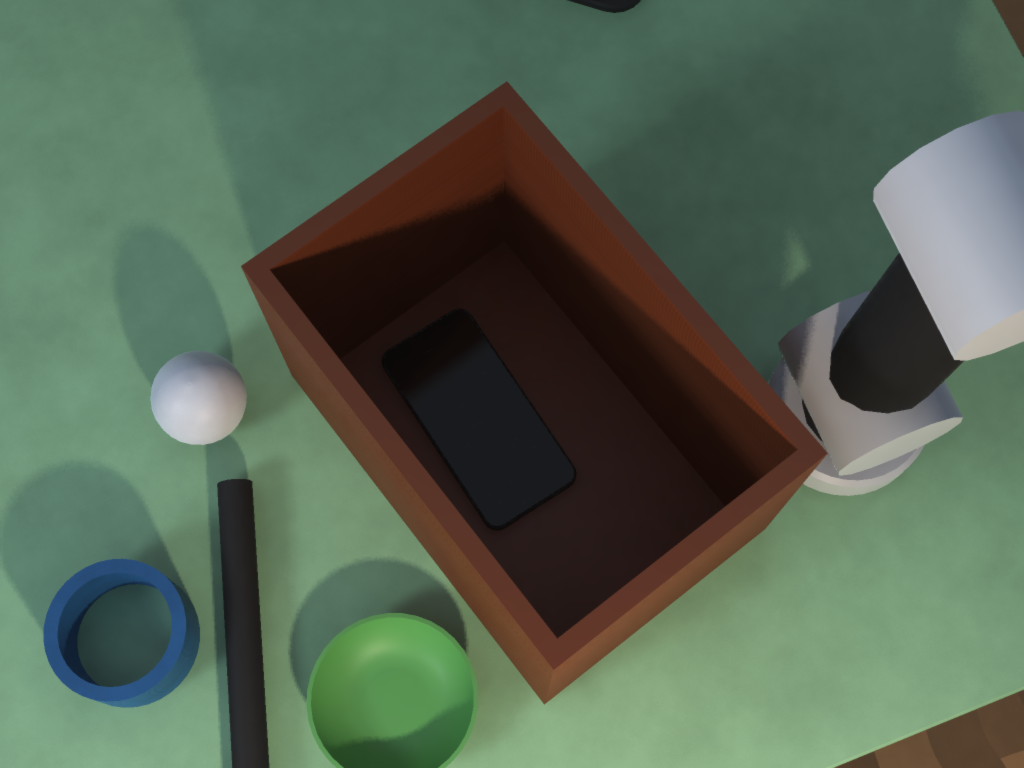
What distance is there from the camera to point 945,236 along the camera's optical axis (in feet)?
2.442

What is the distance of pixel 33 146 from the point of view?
115.3 centimetres

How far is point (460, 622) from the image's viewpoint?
104.8 centimetres

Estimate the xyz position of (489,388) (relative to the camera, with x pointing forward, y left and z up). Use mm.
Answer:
(1086, 16, -3)

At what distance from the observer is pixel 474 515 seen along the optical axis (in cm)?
106.7

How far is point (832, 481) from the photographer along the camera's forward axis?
104.5 cm

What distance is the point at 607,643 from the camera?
94.2 centimetres

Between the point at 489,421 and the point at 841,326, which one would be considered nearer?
the point at 841,326

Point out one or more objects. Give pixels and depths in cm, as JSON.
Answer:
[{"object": "phone", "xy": [479, 419], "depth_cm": 107.9}, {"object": "ball", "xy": [198, 397], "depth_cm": 102.7}]

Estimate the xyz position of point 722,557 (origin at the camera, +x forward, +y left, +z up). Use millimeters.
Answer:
(1005, -141, -116)

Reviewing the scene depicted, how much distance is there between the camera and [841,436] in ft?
3.193

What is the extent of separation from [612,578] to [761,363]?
19.6 cm

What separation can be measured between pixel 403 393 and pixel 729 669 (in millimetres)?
302

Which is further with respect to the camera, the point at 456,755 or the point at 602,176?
the point at 602,176

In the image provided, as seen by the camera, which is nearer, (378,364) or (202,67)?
(378,364)

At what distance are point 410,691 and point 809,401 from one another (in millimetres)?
336

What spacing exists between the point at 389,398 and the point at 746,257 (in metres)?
0.288

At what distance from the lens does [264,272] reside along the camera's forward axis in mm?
889
